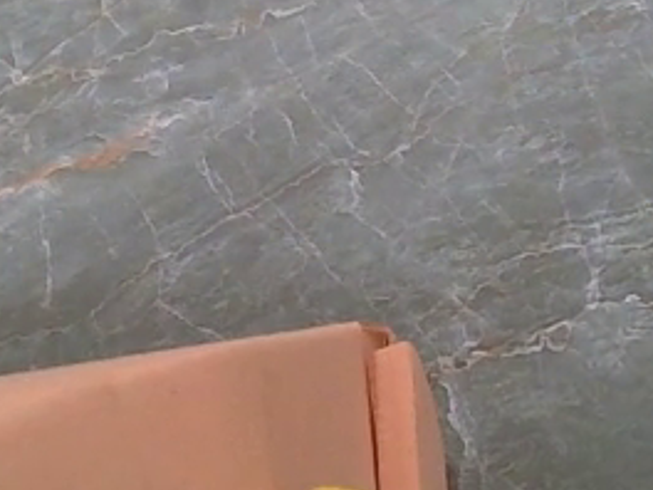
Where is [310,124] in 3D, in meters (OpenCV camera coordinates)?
(-0.004, -0.031, 0.247)

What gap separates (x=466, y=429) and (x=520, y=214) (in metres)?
0.051

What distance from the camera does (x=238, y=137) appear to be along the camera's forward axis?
0.252 metres

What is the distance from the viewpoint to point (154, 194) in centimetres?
24.8

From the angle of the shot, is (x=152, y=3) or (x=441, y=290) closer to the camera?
(x=441, y=290)

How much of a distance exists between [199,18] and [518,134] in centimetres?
11.3

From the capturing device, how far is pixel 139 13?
297mm

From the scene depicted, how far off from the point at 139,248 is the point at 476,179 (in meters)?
0.083

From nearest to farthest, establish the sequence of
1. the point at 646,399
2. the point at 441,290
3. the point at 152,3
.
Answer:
the point at 646,399
the point at 441,290
the point at 152,3

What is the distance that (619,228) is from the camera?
20.3 centimetres

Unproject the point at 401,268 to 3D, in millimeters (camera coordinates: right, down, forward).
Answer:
(16, 5, 212)

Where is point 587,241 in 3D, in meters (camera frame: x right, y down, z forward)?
(0.054, -0.001, 0.203)

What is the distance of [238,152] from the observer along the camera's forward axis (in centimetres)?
24.8

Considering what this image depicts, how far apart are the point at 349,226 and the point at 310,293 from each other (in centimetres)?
1.9

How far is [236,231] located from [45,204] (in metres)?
0.059

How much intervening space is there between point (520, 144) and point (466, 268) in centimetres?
3.6

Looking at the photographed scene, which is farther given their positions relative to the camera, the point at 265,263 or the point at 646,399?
the point at 265,263

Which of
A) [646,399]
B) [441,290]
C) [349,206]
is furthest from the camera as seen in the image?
[349,206]

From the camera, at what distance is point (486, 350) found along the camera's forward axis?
19.5cm

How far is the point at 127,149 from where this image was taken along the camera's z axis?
0.261 meters

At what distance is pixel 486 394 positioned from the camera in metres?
0.189

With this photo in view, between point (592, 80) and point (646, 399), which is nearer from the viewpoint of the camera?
point (646, 399)

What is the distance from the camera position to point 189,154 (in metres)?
0.253
